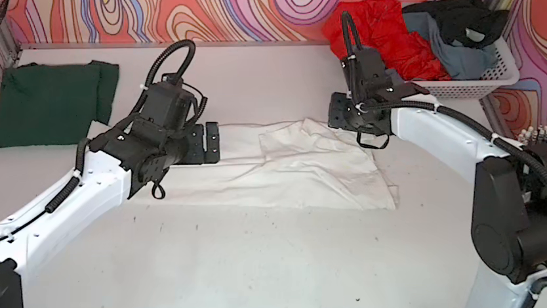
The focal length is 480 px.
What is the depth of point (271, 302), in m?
0.836
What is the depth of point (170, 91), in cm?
65.0
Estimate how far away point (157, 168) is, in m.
0.631
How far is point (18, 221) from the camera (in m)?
0.477
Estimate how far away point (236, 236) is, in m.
0.921
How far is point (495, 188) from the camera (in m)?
0.502
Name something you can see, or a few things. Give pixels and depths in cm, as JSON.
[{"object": "black t-shirt", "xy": [466, 21], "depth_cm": 113.5}, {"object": "folded green t-shirt", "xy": [29, 110], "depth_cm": 108.7}, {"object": "grey t-shirt", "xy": [459, 61], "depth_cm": 107.6}]
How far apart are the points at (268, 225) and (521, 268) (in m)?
0.485
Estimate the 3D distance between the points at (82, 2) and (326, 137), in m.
0.675
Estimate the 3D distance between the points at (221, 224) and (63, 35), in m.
0.670
